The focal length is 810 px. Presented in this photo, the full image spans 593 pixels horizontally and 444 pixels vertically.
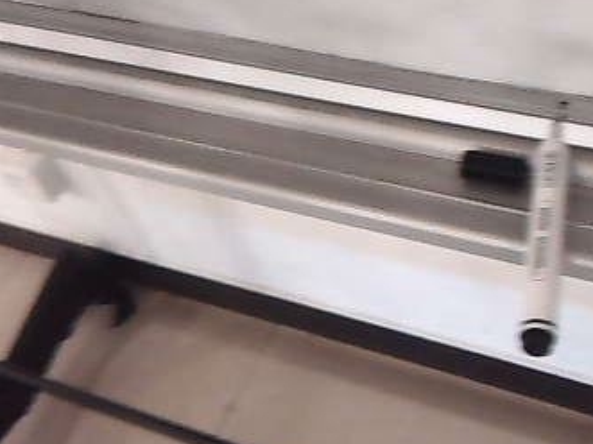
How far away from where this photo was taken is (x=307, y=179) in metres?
0.429

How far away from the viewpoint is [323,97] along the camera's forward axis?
1.483ft

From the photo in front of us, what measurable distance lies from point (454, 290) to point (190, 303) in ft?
2.253

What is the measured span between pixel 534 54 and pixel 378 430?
3.636ft

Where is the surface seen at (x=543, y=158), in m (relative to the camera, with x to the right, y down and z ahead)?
(0.118, -0.031, 0.379)

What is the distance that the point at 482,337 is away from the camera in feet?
4.031

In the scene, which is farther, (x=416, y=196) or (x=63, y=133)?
(x=63, y=133)

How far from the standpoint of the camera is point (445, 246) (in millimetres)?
387

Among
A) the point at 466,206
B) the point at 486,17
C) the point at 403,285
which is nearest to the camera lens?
the point at 486,17

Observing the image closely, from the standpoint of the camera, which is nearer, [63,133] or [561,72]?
[561,72]

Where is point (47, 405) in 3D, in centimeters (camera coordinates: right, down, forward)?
(-45.6, 34.1, 159.2)

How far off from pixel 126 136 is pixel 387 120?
0.500 ft

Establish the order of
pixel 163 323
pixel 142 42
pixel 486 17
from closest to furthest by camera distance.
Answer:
1. pixel 486 17
2. pixel 142 42
3. pixel 163 323

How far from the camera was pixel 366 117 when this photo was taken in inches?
17.34

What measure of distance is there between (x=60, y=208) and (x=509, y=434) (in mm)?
899

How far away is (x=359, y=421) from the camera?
140.1cm

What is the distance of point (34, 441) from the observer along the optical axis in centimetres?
155.4

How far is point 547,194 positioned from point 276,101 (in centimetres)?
17.1

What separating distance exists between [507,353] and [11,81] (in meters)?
0.908

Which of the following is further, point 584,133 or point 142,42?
point 142,42

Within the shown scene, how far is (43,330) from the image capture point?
1.534 m

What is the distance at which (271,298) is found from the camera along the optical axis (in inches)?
58.91

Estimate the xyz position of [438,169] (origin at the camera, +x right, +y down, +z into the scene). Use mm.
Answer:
(73, -27, 415)
